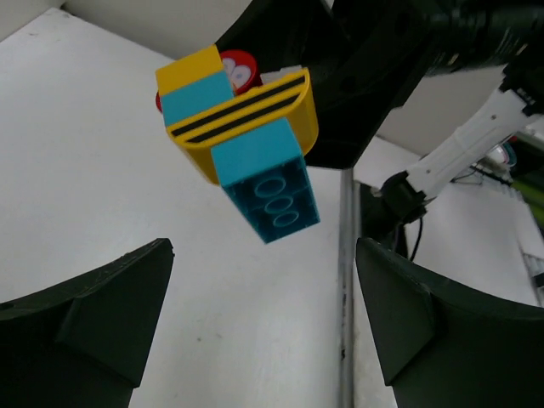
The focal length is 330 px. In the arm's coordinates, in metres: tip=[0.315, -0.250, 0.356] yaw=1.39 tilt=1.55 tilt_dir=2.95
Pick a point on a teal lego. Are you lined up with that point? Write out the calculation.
Teal lego: pixel (259, 165)
Where the gripper would land if it went straight down: (170, 382)
Gap right in the picture: about -0.014 m, ignoring height (the point only appears right of the landing spot because of the viewpoint)
Gap up in the picture: about 0.007 m
Picture right, in the arm's axes = (cos(yaw), sin(yaw)) = (cos(1.39), sin(1.39)) = (0.180, 0.984)
Picture up, in the arm's axes = (-sin(yaw), cos(yaw)) = (-0.984, 0.180)
Move = gap right * picture right + gap up * picture up = -0.014 * (0.180, 0.984) + 0.007 * (-0.984, 0.180) = (-0.009, -0.013) m
New position = tip + move = (0.315, -0.250) + (-0.009, -0.013) = (0.306, -0.263) m
Length of the move = sqrt((-0.009)^2 + (-0.013)^2) = 0.016 m
Lined up (within 0.02 m)? 0.016 < 0.02, so yes
